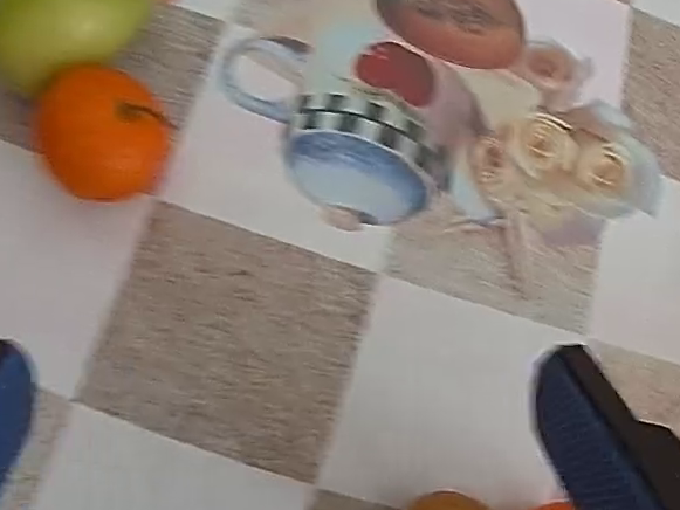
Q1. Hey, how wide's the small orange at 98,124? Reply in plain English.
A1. 3.5 cm

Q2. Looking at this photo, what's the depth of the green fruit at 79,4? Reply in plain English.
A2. Around 18.1 cm.

